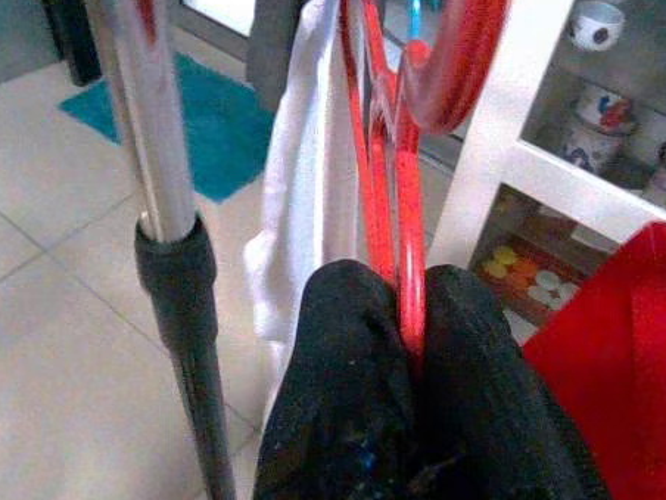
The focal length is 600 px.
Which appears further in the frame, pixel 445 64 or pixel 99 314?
pixel 99 314

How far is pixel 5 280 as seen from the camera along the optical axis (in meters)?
1.032

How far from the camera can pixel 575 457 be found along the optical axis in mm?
62

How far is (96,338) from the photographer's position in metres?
0.979

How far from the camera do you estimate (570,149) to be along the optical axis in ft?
2.525

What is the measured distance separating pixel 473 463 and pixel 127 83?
0.512ft

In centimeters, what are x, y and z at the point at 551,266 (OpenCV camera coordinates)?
(35.2, 2.5, 95.6)

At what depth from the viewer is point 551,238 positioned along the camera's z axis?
2.600 ft

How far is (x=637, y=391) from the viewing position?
0.691ft

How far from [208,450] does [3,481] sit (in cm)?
63.1

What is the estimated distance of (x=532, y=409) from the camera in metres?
0.064

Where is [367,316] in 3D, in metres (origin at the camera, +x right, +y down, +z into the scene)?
(0.004, 0.008, 0.075)

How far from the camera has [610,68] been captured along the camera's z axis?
2.012 feet

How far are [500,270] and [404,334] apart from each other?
935 mm

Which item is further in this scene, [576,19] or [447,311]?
[576,19]

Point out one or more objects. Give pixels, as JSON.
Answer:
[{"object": "red hanger", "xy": [385, 152]}]

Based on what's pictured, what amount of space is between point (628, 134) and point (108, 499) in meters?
0.851
